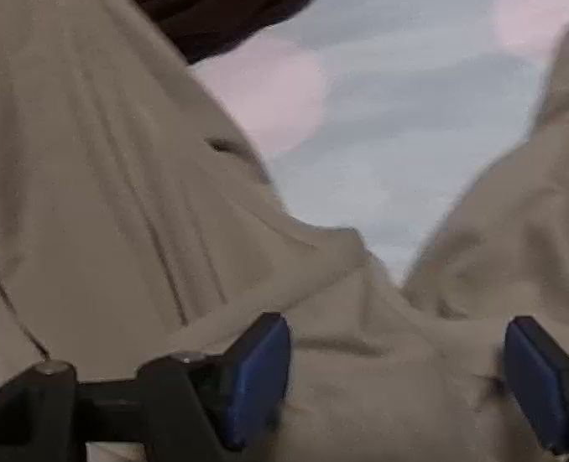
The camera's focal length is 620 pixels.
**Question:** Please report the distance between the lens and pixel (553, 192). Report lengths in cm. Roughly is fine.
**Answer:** About 21 centimeters

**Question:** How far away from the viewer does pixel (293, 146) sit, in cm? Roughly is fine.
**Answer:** About 27 centimeters

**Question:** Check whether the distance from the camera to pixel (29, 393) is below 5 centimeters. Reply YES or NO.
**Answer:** NO

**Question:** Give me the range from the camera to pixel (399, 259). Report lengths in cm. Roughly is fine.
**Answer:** About 24 centimeters

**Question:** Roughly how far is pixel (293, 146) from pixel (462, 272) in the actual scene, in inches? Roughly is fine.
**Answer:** About 4 inches

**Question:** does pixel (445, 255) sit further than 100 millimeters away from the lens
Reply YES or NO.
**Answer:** YES

